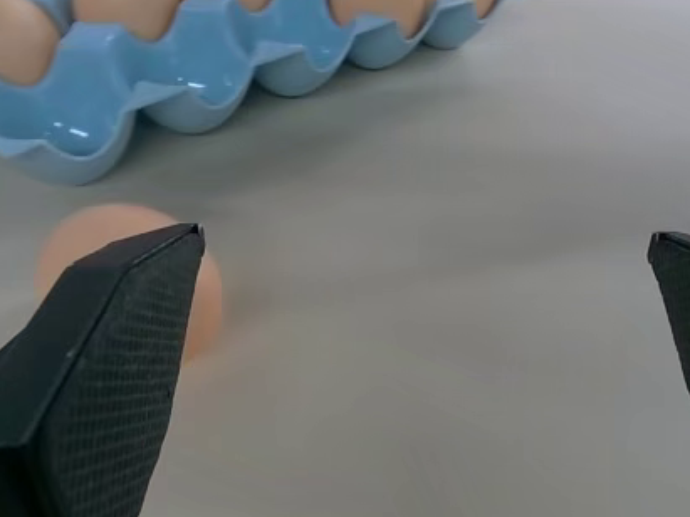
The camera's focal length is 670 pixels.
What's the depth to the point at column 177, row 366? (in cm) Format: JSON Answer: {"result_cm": 9.4}
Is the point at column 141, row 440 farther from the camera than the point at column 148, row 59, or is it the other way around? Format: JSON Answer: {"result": "point at column 148, row 59"}
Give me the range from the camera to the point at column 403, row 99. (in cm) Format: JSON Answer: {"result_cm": 26.8}
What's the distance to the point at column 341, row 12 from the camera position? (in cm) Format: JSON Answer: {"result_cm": 25.4}
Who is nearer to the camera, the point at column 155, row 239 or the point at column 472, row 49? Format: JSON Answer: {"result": "point at column 155, row 239"}
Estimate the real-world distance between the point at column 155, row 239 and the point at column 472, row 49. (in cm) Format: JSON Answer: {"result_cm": 24.7}
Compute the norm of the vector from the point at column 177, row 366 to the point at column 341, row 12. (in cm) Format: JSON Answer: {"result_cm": 19.7}
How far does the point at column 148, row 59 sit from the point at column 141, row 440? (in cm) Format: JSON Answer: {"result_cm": 17.8}
